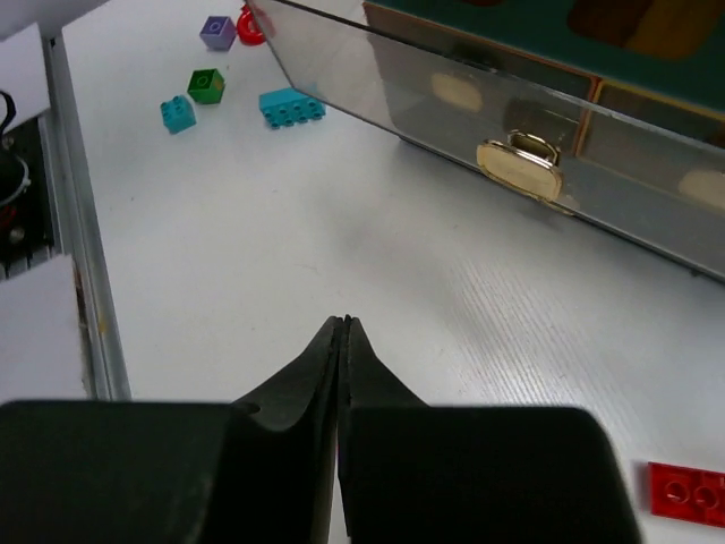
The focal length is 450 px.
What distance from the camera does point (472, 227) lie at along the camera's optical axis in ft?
1.299

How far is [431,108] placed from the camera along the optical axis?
0.209m

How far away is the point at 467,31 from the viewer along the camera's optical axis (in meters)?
0.269

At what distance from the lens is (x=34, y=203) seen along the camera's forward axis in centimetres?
52.6

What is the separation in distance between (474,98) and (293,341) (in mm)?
273

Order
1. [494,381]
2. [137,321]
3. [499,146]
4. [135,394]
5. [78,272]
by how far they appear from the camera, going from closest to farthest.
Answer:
[499,146] < [494,381] < [135,394] < [137,321] < [78,272]

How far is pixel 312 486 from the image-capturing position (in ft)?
0.203

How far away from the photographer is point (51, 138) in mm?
570

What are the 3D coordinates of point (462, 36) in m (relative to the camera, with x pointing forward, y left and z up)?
(0.273, -0.062, 0.150)

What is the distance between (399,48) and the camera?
0.610ft

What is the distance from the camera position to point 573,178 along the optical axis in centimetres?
19.6

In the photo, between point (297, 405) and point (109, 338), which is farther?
point (109, 338)

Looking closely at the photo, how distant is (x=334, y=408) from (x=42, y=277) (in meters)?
0.539

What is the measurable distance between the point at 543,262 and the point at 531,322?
0.053 meters

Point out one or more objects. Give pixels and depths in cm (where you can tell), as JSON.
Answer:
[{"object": "tan knob", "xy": [521, 164], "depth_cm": 18.3}, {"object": "clear drawer", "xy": [453, 92]}]

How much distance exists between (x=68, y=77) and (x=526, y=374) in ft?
2.280

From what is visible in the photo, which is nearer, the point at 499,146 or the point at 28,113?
the point at 499,146

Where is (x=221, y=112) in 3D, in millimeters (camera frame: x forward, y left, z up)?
(516, 165, 194)
